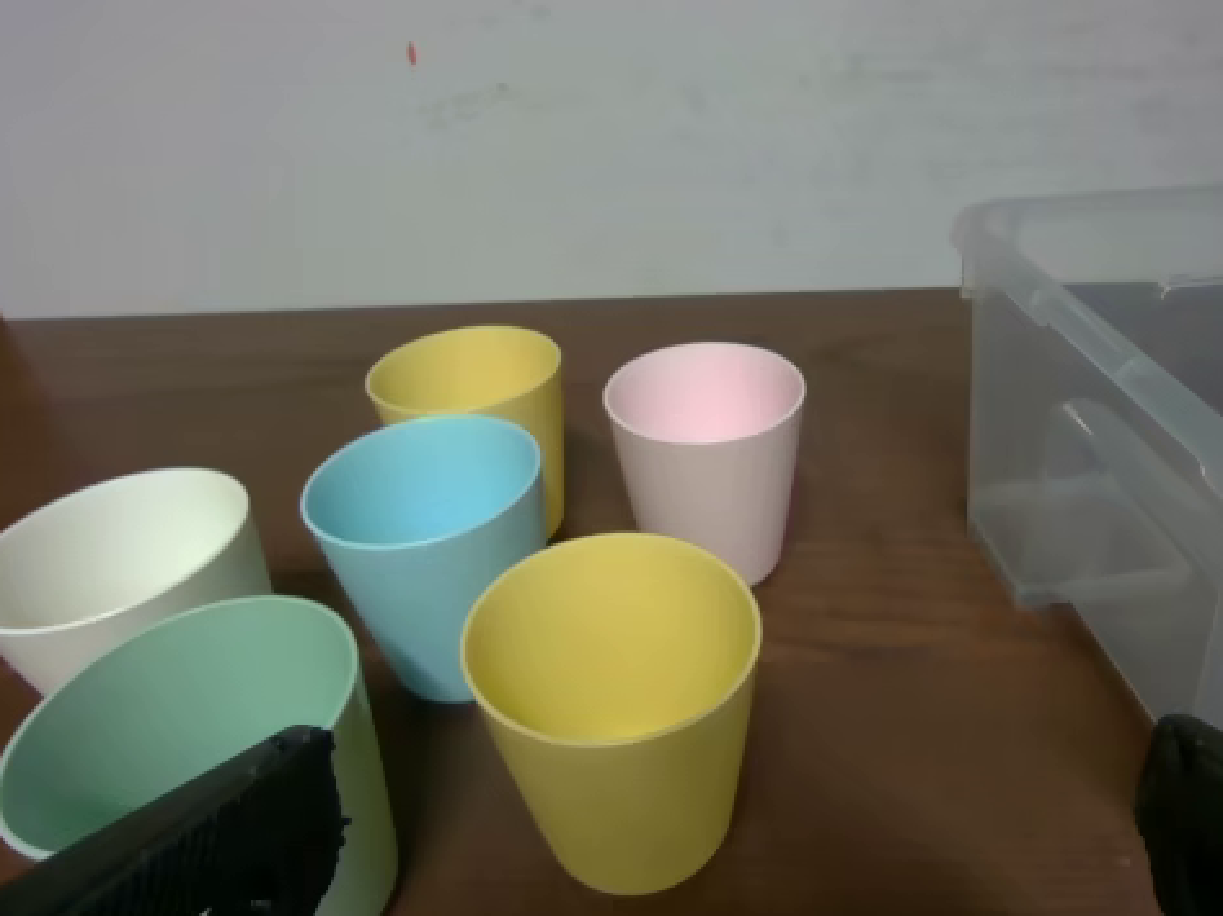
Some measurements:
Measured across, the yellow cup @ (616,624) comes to seven centimetres.
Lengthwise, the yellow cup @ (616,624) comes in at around ten centimetres.
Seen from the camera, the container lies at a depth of thirty-five centimetres.
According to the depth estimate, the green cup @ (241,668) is twenty-three centimetres from the camera.
